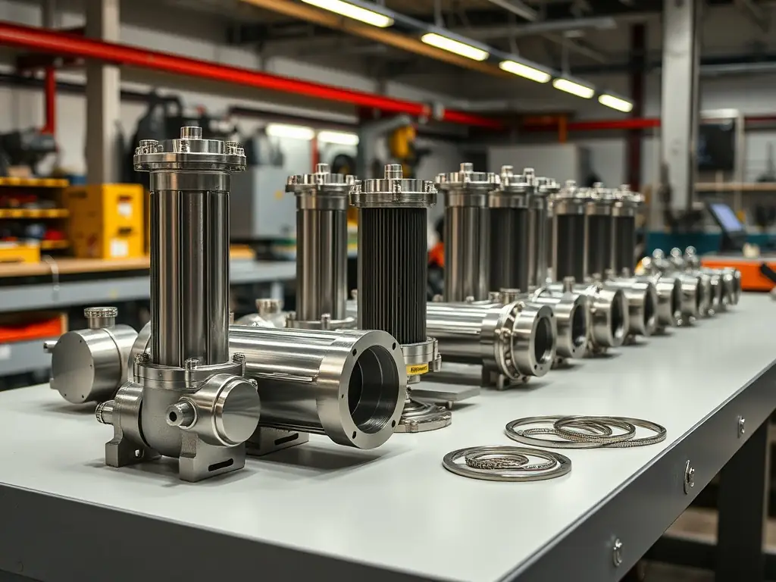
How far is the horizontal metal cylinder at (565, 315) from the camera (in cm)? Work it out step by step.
Endpoints: (546, 286), (579, 358)
Actual span ≈ 15.7 cm
Apparent span = sqrt((579 - 546)^2 + (358 - 286)^2) = 79 px
Focal length ≈ 880 px
Depth = focal length * actual span / apparent span = 880 * 15.7 / 79 = 174.9 cm
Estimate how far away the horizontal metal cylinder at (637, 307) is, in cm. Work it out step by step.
Endpoints: (619, 278), (649, 336)
Actual span ≈ 15.3 cm
Apparent span = sqrt((649 - 619)^2 + (336 - 278)^2) = 65 px
Depth = focal length * actual span / apparent span = 880 * 15.3 / 65 = 207.1 cm
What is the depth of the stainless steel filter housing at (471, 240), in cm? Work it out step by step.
Endpoints: (467, 162), (467, 300)
Actual span ≈ 27.6 cm
Apparent span = 300 - 162 = 138 px
Depth = focal length * actual span / apparent span = 880 * 27.6 / 138 = 176.0 cm
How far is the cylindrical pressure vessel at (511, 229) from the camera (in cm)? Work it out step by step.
Endpoints: (507, 165), (499, 290)
Actual span ≈ 26.8 cm
Apparent span = sqrt((507 - 499)^2 + (290 - 165)^2) = 125 px
Depth = focal length * actual span / apparent span = 880 * 26.8 / 125 = 188.7 cm
